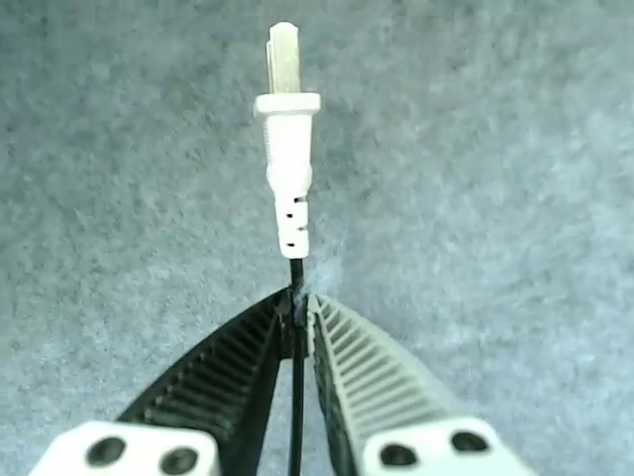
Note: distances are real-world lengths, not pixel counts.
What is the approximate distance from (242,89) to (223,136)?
0.017 meters

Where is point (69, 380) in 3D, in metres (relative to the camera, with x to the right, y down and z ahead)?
(-0.107, 0.061, 0.194)

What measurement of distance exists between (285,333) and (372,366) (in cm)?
3.1

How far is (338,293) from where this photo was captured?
160 millimetres

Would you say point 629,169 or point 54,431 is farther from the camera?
point 54,431

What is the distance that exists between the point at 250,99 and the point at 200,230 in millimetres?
50

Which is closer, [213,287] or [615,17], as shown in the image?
[615,17]

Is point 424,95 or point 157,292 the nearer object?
point 424,95

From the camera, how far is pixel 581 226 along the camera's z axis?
0.138 meters

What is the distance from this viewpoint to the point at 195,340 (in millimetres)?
177

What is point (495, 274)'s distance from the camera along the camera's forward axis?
147 millimetres

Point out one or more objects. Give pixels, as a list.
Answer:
- white two-prong plug (288, 148)

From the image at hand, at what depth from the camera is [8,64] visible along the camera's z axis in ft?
0.529

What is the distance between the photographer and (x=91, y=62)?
0.155m

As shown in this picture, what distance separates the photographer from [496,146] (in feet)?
0.447

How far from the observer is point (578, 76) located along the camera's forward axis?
0.416 ft

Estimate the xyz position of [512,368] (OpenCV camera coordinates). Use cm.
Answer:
(6.7, 4.4, 15.4)

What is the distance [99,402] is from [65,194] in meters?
0.090
